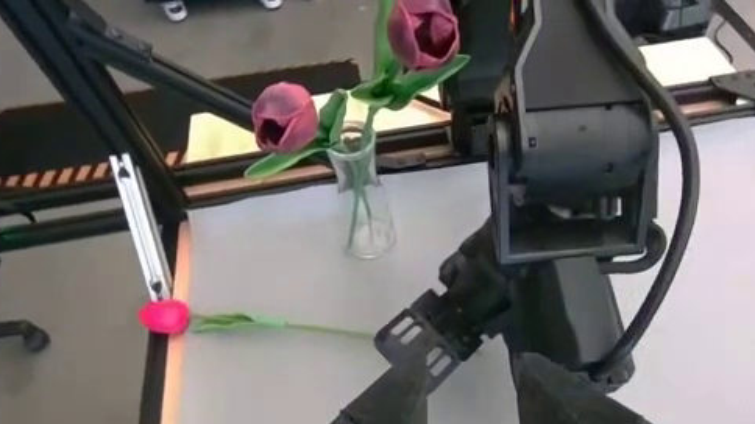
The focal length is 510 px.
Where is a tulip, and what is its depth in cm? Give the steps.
Position in the image: (286, 114)
Edges: (284, 83), (284, 151)
Size in pixels = 151 - 83 = 68 px
Actual size ~ 3.3 cm
Distance from the camera = focal length * actual size / size in pixels = 510 * 3.3 / 68 = 24.8 cm
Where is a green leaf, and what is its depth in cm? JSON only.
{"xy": [420, 83], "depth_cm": 30.2}
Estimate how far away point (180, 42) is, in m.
2.200
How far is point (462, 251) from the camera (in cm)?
33.4
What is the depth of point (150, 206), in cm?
51.8
